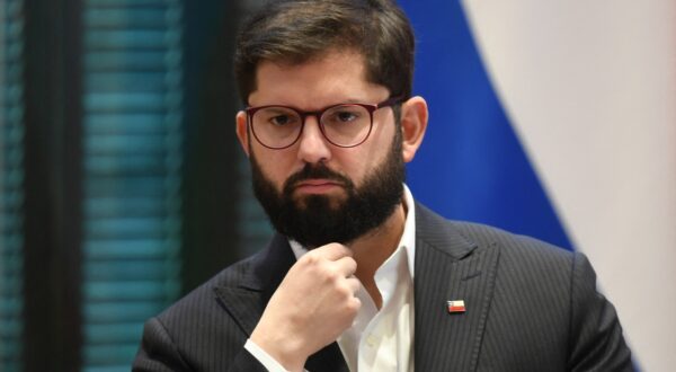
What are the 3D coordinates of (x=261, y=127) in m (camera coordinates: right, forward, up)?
(-0.15, 5.14, 0.11)

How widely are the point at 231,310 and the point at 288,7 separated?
2.05 feet

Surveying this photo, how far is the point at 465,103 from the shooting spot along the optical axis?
6.27 metres

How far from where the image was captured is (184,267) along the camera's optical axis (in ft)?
27.6

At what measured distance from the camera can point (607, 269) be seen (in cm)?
606

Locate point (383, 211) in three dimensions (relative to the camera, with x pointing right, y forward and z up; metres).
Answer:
(0.09, 5.17, -0.05)

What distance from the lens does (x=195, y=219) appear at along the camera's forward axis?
8.32m

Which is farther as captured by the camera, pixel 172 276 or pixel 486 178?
pixel 172 276

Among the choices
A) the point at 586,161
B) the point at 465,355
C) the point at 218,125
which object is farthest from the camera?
the point at 218,125

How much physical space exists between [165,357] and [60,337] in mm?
3140

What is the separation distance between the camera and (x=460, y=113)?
6.27 m

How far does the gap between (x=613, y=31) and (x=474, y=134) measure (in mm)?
447

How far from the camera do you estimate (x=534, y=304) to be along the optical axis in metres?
5.21

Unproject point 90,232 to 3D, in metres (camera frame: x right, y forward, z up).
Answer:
(-0.80, 8.44, -0.15)

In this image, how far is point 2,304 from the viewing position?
8.42 meters

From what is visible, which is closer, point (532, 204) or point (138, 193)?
point (532, 204)

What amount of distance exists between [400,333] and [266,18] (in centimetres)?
69

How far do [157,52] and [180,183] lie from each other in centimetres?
45

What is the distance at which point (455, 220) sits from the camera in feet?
20.3

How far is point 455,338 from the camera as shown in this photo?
16.9ft

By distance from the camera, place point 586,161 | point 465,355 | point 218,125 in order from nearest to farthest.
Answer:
point 465,355 → point 586,161 → point 218,125

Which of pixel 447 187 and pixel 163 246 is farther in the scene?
pixel 163 246

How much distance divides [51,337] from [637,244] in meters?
2.86
